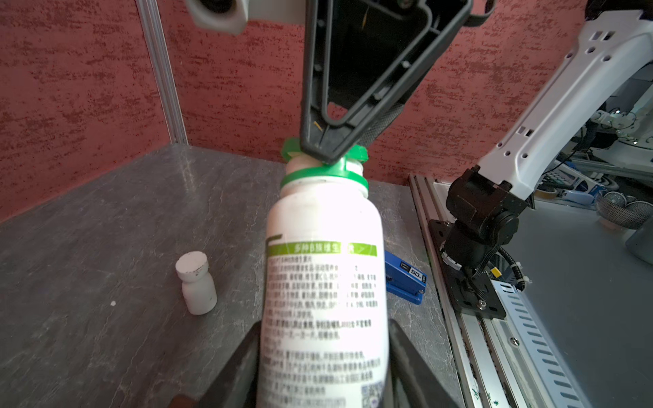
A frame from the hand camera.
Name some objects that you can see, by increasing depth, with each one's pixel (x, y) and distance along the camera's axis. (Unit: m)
small white bottle: [199, 291]; 0.269 m
blue stapler: [403, 280]; 0.330 m

